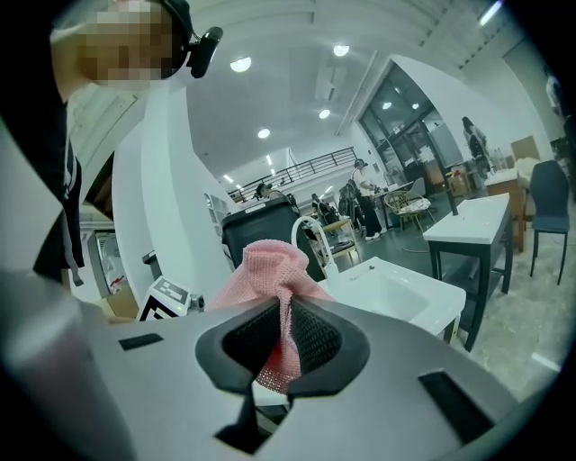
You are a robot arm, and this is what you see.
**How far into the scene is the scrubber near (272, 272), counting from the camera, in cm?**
Close to 10.4 cm.

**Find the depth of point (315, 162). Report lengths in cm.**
Close to 591.7 cm.

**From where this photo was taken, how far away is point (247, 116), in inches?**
I'd estimate 151.9 in.

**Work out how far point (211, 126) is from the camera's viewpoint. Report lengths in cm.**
About 367.2 cm.

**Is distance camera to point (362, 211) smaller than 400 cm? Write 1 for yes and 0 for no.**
1

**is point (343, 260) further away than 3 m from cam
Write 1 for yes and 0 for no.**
0

